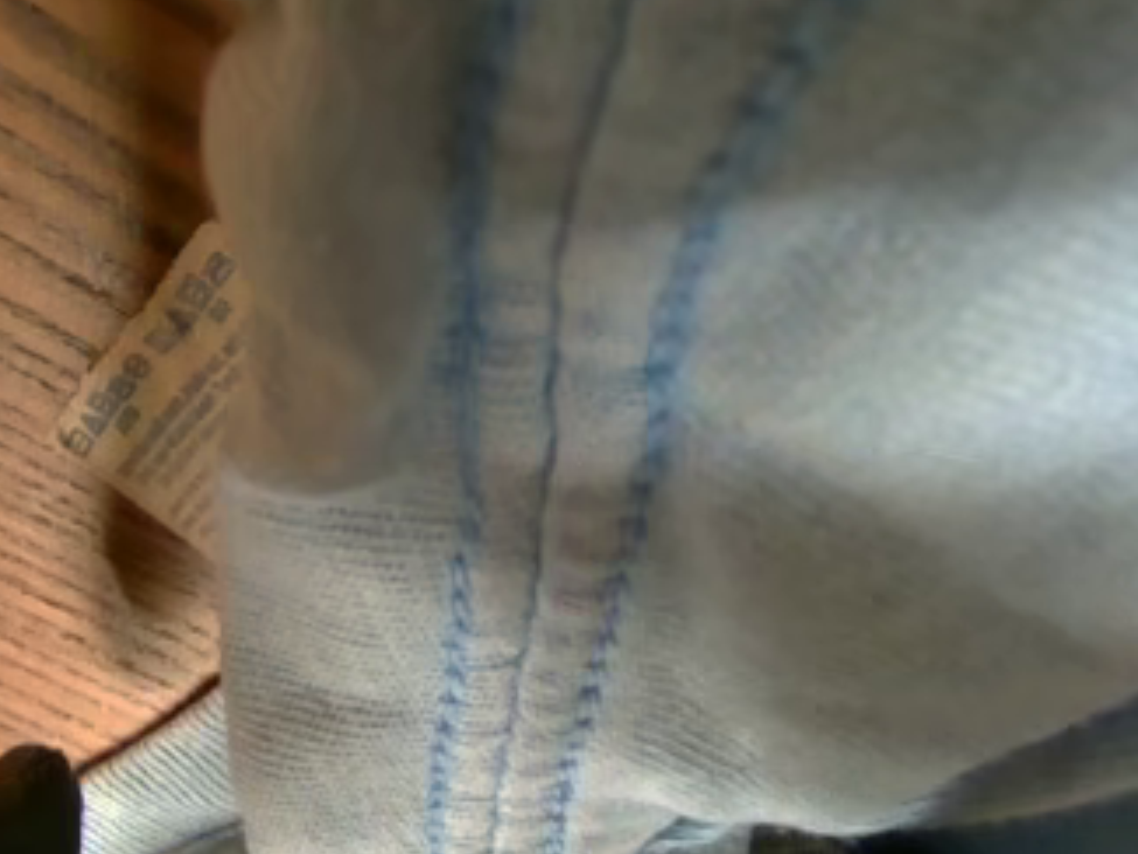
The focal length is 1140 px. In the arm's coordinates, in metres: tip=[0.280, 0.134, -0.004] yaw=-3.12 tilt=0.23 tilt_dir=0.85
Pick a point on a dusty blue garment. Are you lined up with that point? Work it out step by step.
Dusty blue garment: pixel (880, 155)
Spot straight below the gripper: (416, 812)
Error right in the picture: about 0.021 m
Error up in the picture: about 0.064 m
Picture right, in the arm's axes = (cos(yaw), sin(yaw)) = (cos(-3.12), sin(-3.12)) = (-1.000, -0.022)
Picture up, in the arm's axes = (-sin(yaw), cos(yaw)) = (0.022, -1.000)
Move = error right * picture right + error up * picture up = 0.021 * (-1.000, -0.022) + 0.064 * (0.022, -1.000) = (-0.020, -0.064) m
New position = tip + move = (0.280, 0.134) + (-0.020, -0.064) = (0.260, 0.070) m
Distance to move = sqrt((-0.020)^2 + (-0.064)^2) = 0.067 m
Lined up (within 0.02 m)? 0.067 >= 0.02, so no
